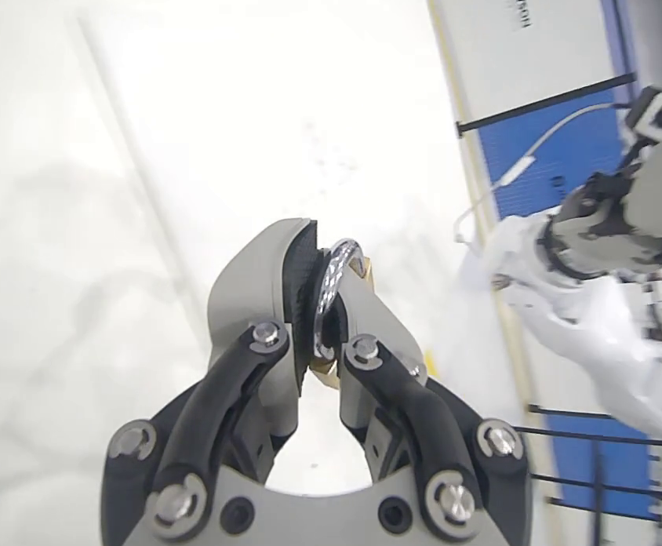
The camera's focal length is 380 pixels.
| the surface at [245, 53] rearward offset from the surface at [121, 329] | 0.072 meters |
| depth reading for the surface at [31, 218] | 0.143 meters |
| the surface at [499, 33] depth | 2.585 meters |
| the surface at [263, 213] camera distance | 0.254 meters |
